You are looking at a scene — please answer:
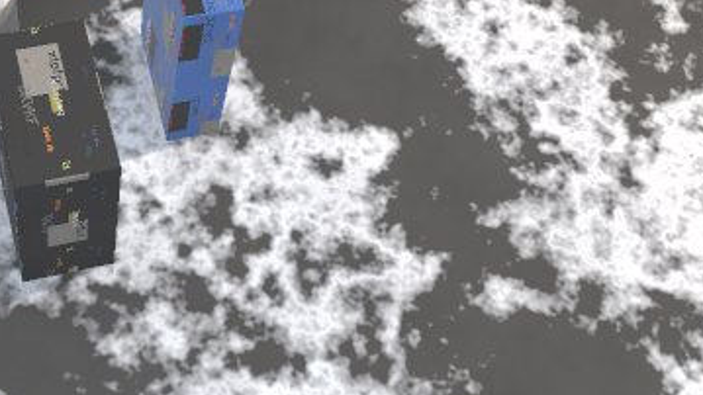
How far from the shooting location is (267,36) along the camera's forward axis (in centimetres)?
96.3

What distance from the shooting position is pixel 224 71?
839 mm

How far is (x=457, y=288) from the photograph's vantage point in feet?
2.981

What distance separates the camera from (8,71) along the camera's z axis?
741 millimetres
